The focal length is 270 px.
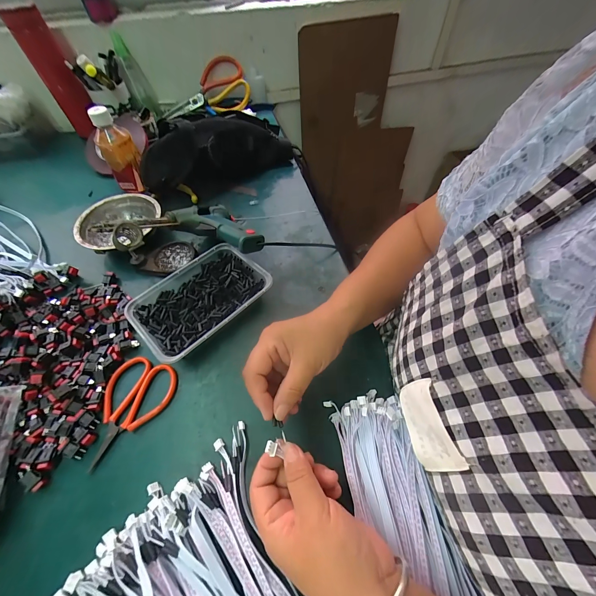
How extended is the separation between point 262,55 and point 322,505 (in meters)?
0.757

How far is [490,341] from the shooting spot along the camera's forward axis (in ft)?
0.564

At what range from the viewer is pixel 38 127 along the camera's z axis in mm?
602

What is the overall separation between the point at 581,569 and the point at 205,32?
2.725 feet

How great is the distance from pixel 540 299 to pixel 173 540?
1.057ft

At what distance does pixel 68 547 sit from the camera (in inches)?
9.47

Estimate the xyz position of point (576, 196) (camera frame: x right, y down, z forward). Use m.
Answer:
(0.157, -0.057, 0.154)

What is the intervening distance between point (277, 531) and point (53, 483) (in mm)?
238

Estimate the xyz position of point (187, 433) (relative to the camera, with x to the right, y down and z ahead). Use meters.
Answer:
(-0.118, 0.146, 0.292)

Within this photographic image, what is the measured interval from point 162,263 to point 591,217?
460 mm

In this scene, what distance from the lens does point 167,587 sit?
21.4 cm

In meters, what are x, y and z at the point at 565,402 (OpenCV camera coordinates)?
(0.140, 0.055, 0.143)

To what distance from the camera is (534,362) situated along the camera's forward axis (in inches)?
5.97

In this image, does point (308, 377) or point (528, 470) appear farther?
point (308, 377)

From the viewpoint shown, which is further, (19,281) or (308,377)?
(19,281)

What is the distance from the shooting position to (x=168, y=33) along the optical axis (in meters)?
0.570

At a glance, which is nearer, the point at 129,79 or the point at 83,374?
the point at 83,374

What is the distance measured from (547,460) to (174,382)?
32.6 cm

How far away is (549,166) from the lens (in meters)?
0.168

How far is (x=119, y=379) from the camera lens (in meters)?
0.321

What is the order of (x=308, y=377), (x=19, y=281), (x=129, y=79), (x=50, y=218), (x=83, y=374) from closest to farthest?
(x=308, y=377), (x=83, y=374), (x=19, y=281), (x=50, y=218), (x=129, y=79)

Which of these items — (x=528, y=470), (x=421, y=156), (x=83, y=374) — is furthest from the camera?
(x=421, y=156)

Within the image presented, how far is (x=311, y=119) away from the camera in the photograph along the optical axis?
754 mm
